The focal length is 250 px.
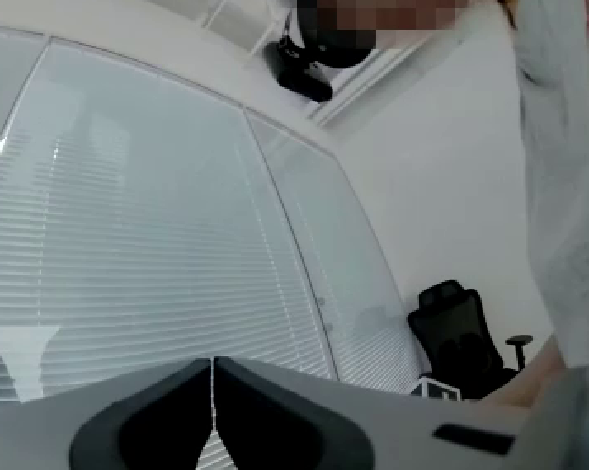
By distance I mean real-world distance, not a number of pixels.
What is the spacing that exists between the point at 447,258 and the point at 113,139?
7.078 ft

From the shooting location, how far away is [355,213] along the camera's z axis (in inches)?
75.75

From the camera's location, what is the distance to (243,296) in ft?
2.52

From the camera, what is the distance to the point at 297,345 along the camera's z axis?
0.85 metres

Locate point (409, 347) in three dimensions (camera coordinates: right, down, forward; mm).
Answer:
(840, 760, 1683)

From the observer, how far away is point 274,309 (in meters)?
0.85

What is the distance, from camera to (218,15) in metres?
1.70

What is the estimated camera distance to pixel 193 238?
0.71m

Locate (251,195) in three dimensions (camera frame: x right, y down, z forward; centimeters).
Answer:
(-17.8, -17.1, 105.2)

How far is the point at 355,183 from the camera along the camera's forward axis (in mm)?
2341

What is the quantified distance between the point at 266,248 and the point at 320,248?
0.40 meters

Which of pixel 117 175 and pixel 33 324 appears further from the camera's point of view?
pixel 117 175

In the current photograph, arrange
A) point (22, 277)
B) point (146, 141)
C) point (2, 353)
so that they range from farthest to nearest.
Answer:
1. point (146, 141)
2. point (22, 277)
3. point (2, 353)

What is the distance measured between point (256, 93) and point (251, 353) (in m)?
1.74

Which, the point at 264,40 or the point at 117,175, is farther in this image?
the point at 264,40

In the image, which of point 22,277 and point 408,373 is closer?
point 22,277

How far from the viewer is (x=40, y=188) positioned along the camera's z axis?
395 millimetres

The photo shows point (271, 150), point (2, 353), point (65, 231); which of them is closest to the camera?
point (2, 353)

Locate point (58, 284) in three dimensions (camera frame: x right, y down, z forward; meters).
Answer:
(-0.488, 0.106, 0.362)

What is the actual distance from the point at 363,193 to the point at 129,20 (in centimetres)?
220.8

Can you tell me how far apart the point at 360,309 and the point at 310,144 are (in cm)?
127.8

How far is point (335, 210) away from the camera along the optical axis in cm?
165.9

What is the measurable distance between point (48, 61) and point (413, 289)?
2.53 metres
